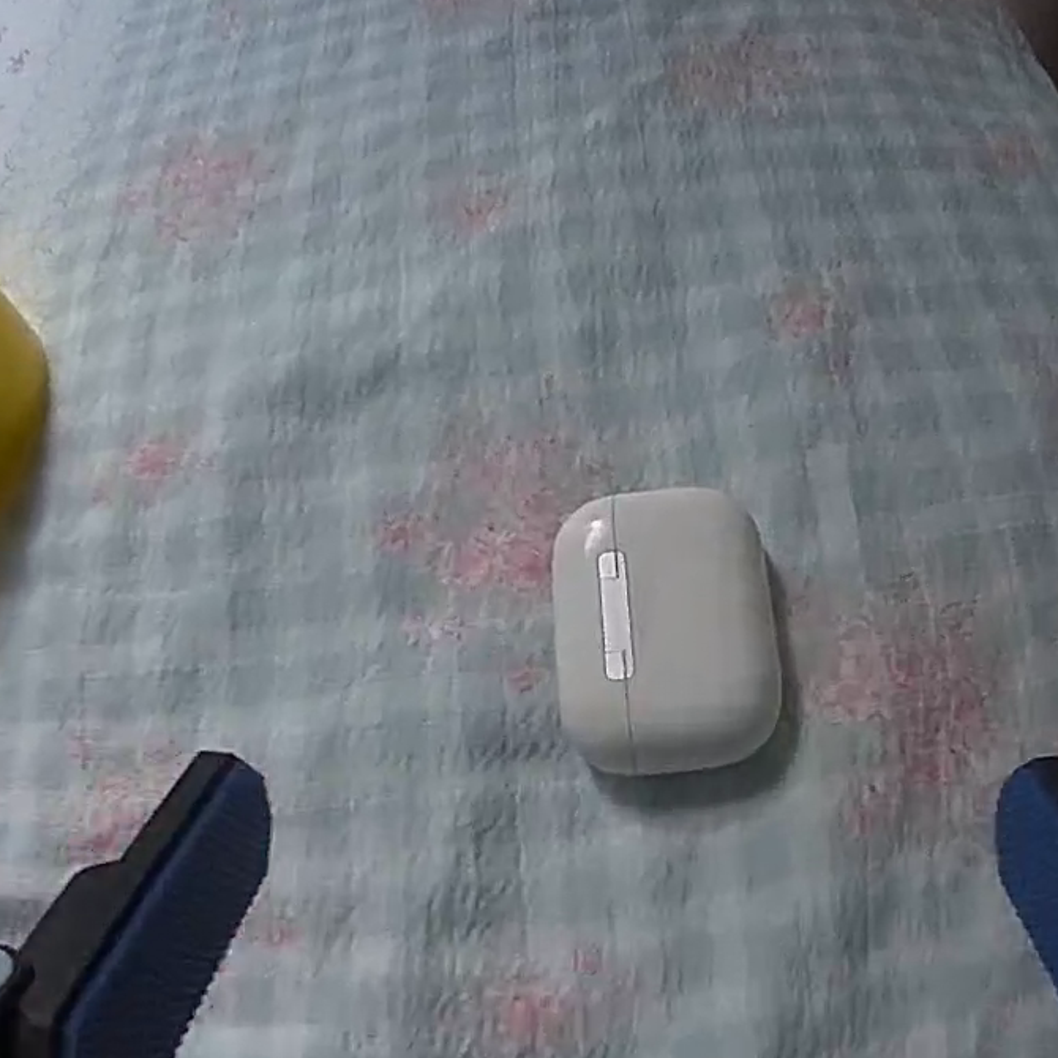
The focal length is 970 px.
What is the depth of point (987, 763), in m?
0.183
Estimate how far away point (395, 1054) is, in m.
0.164
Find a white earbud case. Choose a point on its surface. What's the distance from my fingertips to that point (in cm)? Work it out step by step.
Where the fingertips would meet: at (633, 770), depth ≈ 12.9 cm
White earbud case: at (665, 629), depth ≈ 18.5 cm
Ahead = object depth − fingertip depth = 18.5 − 12.9 = 5.6 cm
Right of the fingertips ≈ 0.7 cm
Down from the fingertips ≈ -1.2 cm
Distance = √(ahead² + right² + down²) = √(5.6² + 0.7² + (-1.2)²) = 5.8 cm
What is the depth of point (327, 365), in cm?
23.6
